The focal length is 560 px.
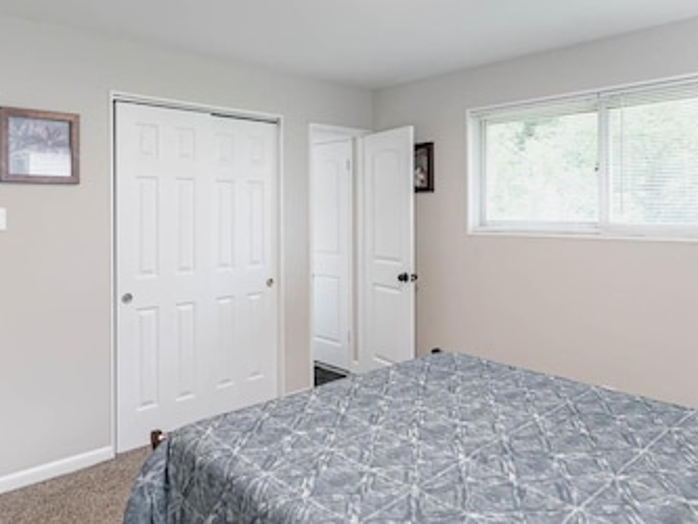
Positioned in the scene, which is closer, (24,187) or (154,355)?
(24,187)

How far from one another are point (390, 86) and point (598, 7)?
6.22 ft

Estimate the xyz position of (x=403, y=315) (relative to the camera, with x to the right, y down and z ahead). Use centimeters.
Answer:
(39, 37, 420)

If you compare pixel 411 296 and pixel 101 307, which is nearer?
pixel 101 307

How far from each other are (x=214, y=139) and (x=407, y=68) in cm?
141

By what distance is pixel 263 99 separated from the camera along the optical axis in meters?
3.75

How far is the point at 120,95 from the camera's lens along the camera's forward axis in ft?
10.1

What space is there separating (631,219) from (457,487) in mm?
2338

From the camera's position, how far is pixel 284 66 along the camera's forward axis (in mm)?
3671

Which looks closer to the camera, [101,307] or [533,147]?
[101,307]

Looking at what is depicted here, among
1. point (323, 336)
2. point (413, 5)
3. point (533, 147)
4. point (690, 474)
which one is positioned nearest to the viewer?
point (690, 474)

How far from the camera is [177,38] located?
305 centimetres

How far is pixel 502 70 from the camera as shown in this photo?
3658mm

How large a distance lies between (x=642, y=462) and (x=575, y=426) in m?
0.27

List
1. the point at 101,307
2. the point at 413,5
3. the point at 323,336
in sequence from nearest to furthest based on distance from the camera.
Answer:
1. the point at 413,5
2. the point at 101,307
3. the point at 323,336

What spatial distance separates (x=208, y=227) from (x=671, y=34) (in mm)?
2871

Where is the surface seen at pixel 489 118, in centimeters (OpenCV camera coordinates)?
(96, -101, 386)

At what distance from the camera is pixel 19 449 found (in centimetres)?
286

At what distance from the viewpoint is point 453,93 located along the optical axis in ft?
12.9

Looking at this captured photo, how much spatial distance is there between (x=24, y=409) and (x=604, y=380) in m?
3.12

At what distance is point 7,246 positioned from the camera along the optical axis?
8.93 ft

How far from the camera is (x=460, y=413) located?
2.03 metres

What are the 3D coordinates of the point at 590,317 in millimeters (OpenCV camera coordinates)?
(1391, 302, 3388)
